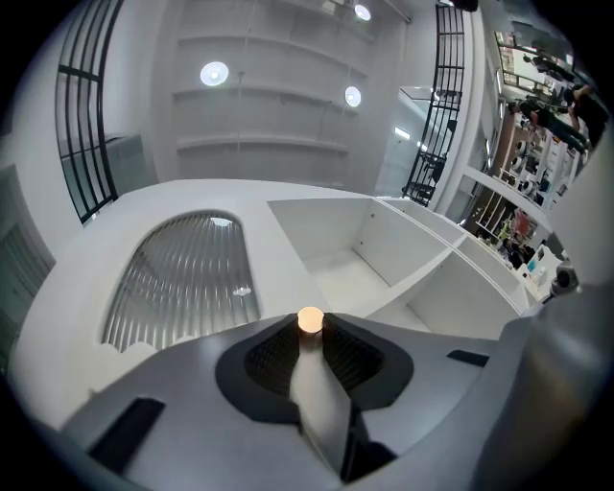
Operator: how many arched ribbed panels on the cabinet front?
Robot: There's one arched ribbed panel.
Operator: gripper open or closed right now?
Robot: Looks closed around the piece with the round tan tip.
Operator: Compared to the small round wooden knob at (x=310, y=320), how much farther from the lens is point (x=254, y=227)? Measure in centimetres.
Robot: 10.4 cm
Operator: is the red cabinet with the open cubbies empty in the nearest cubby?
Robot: The cabinet is white, not red, and its nearest cubby looks empty.
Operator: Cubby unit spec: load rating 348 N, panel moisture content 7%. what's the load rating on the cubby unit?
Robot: It's rated for 348 N.
